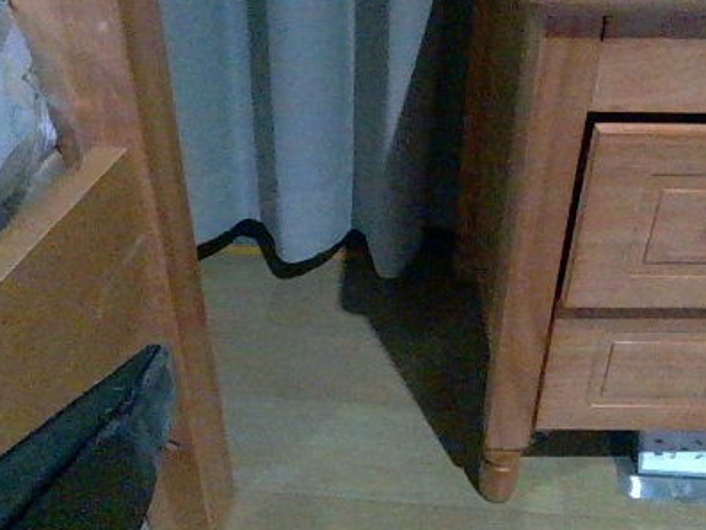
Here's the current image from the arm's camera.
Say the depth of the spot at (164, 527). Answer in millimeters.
628 mm
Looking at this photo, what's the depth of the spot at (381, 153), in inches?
34 in
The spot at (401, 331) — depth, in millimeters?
884 mm
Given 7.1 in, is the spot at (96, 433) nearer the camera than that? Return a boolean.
true
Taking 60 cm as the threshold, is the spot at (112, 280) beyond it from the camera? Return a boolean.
false
